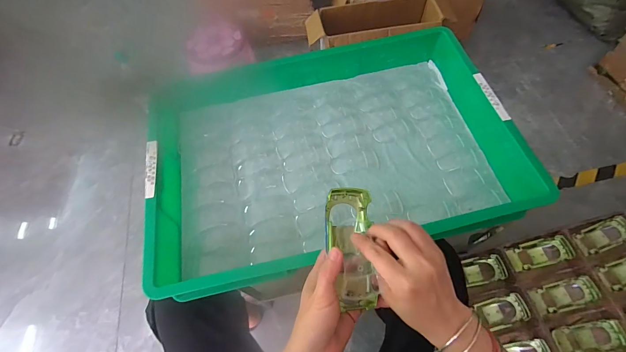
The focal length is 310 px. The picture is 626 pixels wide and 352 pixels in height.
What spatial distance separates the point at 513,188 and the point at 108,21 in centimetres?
192.1

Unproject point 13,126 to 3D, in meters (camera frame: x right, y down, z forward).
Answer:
(-1.225, -0.201, 1.249)

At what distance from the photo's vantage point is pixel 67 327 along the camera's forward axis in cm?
88.5

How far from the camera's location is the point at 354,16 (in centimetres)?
104.6

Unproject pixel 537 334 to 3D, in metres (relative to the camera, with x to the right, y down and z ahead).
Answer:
(0.420, 0.296, 0.571)

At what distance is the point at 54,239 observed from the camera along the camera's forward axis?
1011mm

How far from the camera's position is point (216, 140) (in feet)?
1.832

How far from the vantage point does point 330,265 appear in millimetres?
299

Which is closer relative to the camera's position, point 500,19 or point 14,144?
point 14,144

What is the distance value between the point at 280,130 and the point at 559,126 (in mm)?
1130

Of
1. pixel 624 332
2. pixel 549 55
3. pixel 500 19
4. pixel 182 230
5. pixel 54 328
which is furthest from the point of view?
pixel 500 19

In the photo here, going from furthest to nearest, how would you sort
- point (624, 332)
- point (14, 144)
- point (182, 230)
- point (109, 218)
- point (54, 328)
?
point (14, 144), point (109, 218), point (54, 328), point (624, 332), point (182, 230)

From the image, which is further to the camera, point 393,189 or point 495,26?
point 495,26

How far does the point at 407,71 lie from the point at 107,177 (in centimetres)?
110.2

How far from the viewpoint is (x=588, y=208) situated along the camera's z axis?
1.047 meters

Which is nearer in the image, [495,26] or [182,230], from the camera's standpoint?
[182,230]

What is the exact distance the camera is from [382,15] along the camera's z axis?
1.064 metres

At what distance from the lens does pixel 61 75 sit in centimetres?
132.8

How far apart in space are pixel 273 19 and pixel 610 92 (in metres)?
1.344

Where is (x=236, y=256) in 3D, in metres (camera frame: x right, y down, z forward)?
(-0.117, 0.123, 0.466)

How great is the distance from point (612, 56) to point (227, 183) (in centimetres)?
148.7

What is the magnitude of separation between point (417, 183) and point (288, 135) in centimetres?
24.1

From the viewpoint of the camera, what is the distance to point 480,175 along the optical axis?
49.9cm
